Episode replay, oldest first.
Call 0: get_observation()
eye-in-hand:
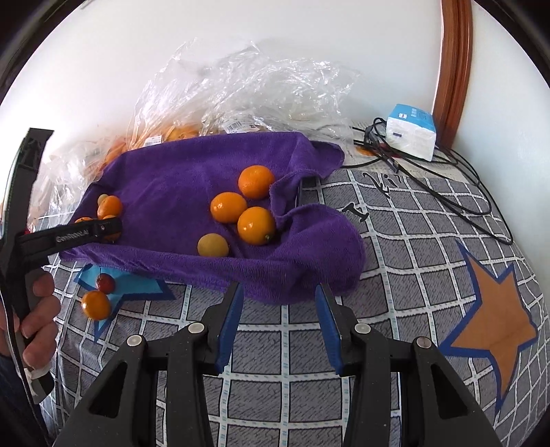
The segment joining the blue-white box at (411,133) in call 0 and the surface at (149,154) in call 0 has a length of 435 mm.
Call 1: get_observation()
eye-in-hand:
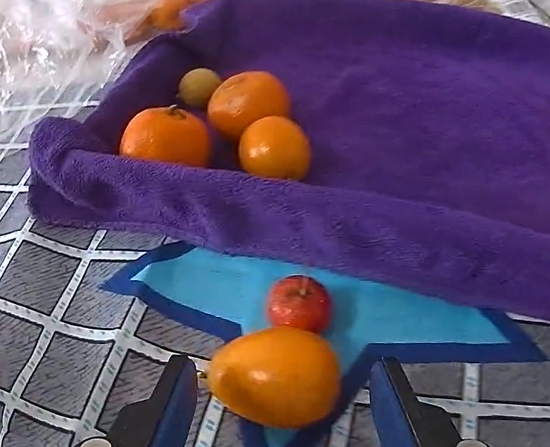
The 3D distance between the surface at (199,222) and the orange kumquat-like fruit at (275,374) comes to 77 mm.
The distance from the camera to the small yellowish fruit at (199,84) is 240 mm.
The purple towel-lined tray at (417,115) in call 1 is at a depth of 223 mm.
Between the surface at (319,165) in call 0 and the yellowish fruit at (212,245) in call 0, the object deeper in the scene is the surface at (319,165) in call 0.
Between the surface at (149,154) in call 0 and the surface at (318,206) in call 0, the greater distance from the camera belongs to the surface at (149,154) in call 0.
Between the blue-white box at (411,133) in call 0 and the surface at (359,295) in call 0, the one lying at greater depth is the blue-white box at (411,133) in call 0.
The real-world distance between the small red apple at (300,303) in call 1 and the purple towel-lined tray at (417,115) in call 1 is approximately 137 mm.
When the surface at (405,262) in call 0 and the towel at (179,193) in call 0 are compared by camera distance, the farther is the towel at (179,193) in call 0.
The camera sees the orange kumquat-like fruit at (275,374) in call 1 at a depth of 118 mm.
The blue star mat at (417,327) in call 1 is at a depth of 147 mm.
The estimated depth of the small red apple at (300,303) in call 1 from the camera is 140 mm.
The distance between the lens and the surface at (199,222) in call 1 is 174 mm.
